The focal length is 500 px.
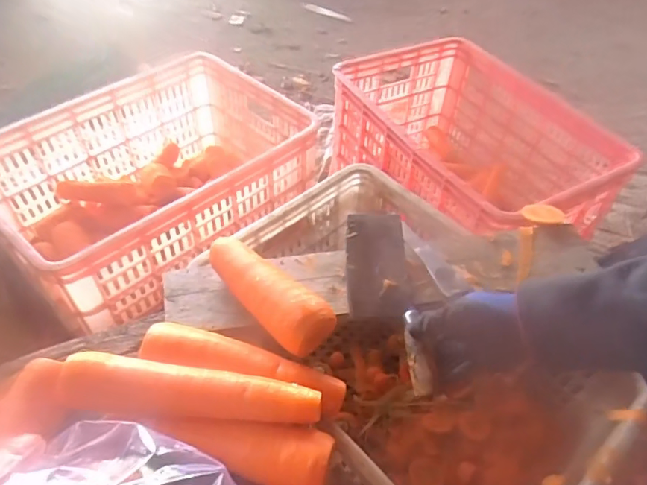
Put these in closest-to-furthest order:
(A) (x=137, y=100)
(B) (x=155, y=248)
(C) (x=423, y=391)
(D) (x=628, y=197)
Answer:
(C) (x=423, y=391) < (B) (x=155, y=248) < (A) (x=137, y=100) < (D) (x=628, y=197)

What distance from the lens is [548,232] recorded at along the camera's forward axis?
0.669 meters

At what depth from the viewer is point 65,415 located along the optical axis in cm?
46.9

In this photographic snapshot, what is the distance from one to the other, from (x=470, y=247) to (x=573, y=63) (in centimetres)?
111.6

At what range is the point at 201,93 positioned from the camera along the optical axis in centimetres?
107.9

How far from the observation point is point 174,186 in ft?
3.347

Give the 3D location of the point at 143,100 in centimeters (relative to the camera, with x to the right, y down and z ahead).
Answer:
(-36.3, -28.8, 102.2)

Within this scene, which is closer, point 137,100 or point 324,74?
point 137,100

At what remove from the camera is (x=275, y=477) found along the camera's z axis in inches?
17.53

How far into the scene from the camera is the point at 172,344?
0.519 m

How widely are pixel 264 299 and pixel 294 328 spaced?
49 millimetres

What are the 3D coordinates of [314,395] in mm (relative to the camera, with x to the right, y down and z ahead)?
(-9, 145, 474)

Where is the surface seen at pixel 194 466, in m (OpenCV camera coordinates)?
(-0.101, 0.174, 0.392)

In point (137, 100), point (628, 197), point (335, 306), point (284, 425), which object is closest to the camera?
point (284, 425)

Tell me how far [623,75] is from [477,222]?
1062mm

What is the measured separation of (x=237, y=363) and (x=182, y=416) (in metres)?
0.070

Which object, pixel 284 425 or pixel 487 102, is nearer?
pixel 284 425

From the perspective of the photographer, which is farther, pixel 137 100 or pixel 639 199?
pixel 639 199

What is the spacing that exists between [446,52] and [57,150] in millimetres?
822

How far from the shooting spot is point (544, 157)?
41.15 inches

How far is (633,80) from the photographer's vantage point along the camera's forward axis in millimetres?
1457

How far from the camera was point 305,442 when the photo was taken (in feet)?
1.496

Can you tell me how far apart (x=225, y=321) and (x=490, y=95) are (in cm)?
80.0
